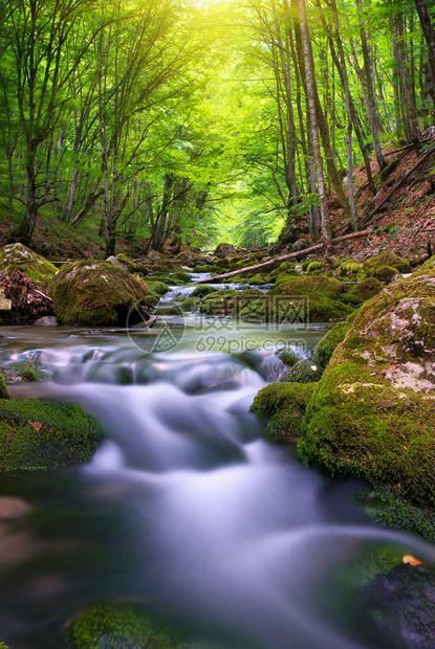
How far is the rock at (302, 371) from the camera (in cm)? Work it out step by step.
Edge pixels: (287, 371), (322, 371)
Real size: about 35.8 cm
Size in the image = 322 - 287 = 35 px
Focal length: about 360 px
Depth = focal length * real size / size in the image = 360 * 35.8 / 35 = 368.2 cm
